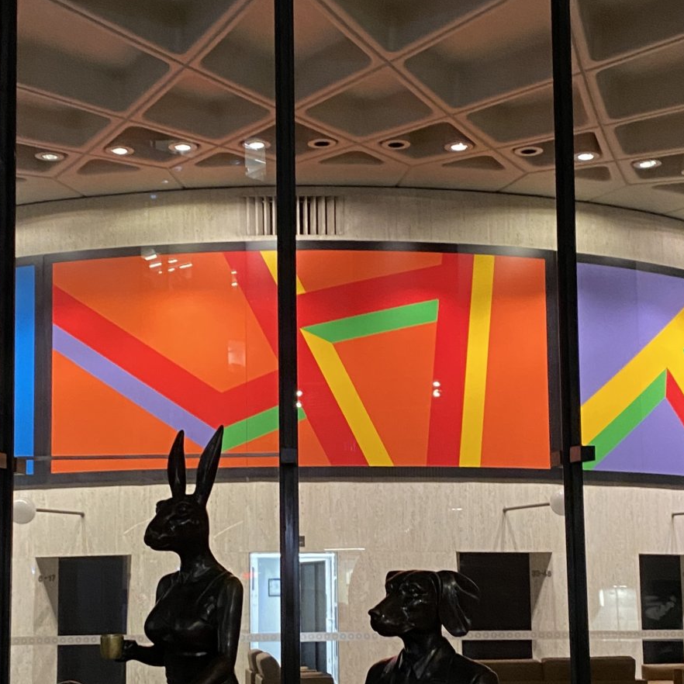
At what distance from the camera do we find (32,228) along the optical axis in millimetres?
10068

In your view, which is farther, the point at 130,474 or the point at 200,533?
the point at 130,474

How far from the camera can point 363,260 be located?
33.1ft

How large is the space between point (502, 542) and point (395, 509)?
0.86 m

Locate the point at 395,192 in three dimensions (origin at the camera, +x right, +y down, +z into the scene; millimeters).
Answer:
(434, -1222, 10365)

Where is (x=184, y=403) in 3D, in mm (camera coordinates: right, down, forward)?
(-1234, 482, 9700)

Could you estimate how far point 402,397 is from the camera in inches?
389

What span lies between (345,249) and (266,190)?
786 millimetres

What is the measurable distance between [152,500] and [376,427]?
1.83 metres

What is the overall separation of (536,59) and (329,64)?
66.4 inches

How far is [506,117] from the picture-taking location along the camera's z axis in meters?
10.4

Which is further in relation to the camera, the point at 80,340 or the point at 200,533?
the point at 80,340

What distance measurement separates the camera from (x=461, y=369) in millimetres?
9975

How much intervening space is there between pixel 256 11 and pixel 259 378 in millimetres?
2935

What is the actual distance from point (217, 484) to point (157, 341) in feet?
4.11

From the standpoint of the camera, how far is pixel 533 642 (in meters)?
9.48

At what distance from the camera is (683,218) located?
36.0 feet

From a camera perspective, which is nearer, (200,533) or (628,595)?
(200,533)

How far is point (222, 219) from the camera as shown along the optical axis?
9987 millimetres

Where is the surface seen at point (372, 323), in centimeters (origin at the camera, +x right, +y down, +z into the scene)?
(24, -14, 996)

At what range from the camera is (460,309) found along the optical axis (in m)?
10.2
